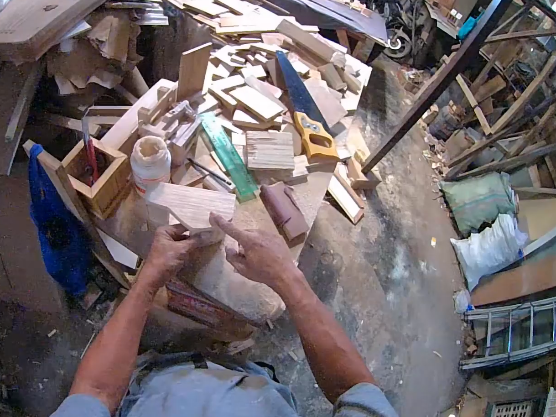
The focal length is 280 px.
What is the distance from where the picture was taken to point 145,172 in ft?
1.502

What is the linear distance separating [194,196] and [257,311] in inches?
10.06

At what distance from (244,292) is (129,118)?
0.448m

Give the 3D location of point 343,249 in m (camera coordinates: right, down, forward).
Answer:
(0.415, 0.250, 1.724)

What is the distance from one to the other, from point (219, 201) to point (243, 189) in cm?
13.2

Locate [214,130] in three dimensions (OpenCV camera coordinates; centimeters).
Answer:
(-15.2, -19.4, 66.3)

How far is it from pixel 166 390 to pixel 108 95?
0.914m

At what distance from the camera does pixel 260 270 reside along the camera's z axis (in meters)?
0.449

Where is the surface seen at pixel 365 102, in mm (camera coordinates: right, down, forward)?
(897, -1040, 2552)

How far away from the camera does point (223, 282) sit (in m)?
0.538

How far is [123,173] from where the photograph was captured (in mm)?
515

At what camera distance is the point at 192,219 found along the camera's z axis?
466 mm

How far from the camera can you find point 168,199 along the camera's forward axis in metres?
0.470

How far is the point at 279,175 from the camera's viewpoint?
683 mm

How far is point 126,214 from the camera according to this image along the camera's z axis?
519 millimetres

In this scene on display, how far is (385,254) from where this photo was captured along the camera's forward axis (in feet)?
6.031

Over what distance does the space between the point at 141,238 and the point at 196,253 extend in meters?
0.118

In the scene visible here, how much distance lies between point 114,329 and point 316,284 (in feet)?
4.434
